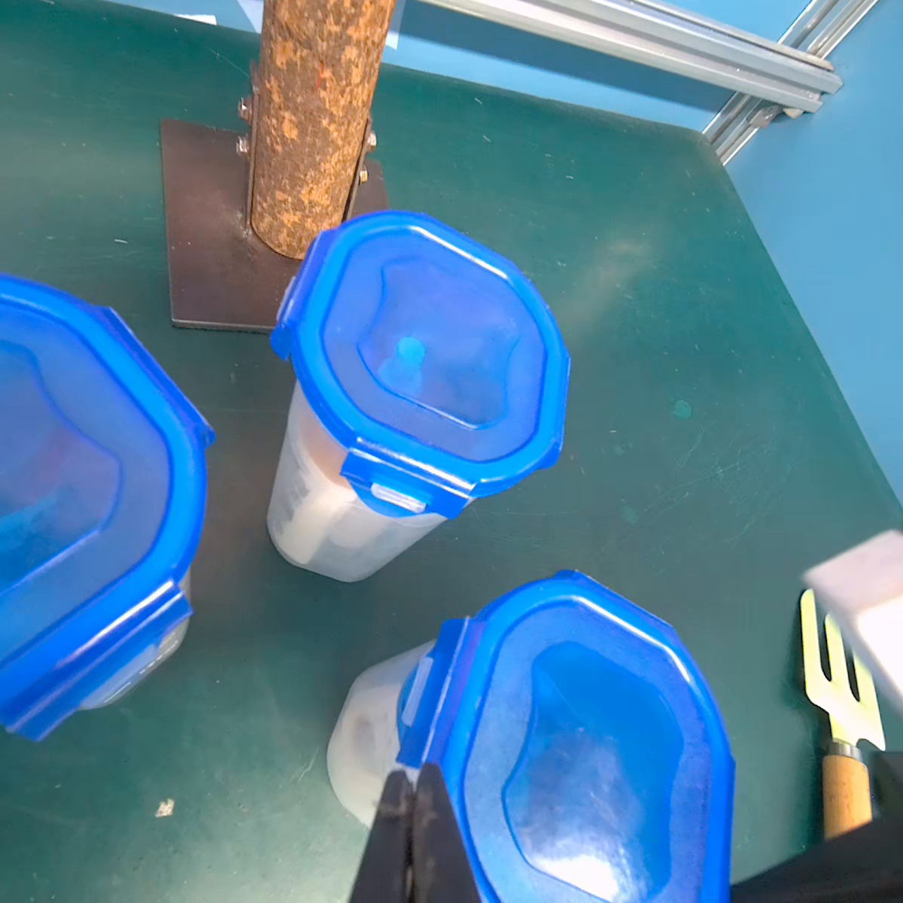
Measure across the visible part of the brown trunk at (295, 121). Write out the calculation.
Actual span ≈ 5.4 cm
Opposite edges: (251, 116), (365, 131)
Span in pixels = √((365 - 251)² + (131 - 116)²) = 115 px
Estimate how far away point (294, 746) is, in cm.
22.6
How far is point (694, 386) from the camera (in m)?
0.410
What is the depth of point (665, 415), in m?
0.386
